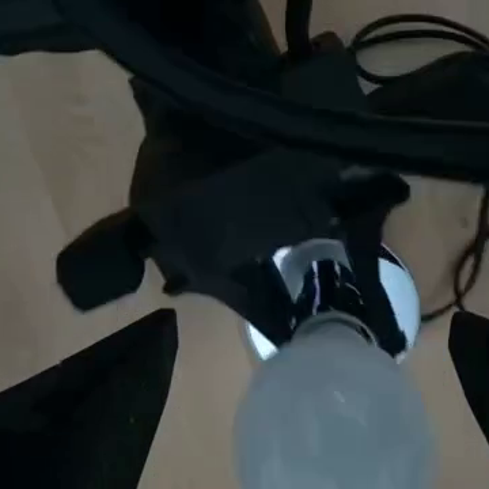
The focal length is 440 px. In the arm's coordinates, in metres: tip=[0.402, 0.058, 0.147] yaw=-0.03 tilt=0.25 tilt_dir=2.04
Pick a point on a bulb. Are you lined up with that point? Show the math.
Bulb: pixel (330, 419)
Where the gripper would land: (319, 247)
Offset right in the image ~ 0.005 m
Offset up in the image ~ -0.029 m
Image right, in the arm's axes = (cos(yaw), sin(yaw)) = (cos(-0.03), sin(-0.03)) = (1.000, -0.030)
Image up, in the arm's axes = (-sin(yaw), cos(yaw)) = (0.030, 1.000)
Move = offset right * image right + offset up * image up = 0.005 * (1.000, -0.030) + (-0.029) * (0.030, 1.000) = (0.004, -0.029) m
New position = tip + move = (0.402, 0.058) + (0.004, -0.029) = (0.406, 0.029) m
Distance to move = sqrt(0.004**2 + (-0.029)**2) = 0.029 m
Lined up (within 0.02 m)? 0.029 >= 0.02, so no
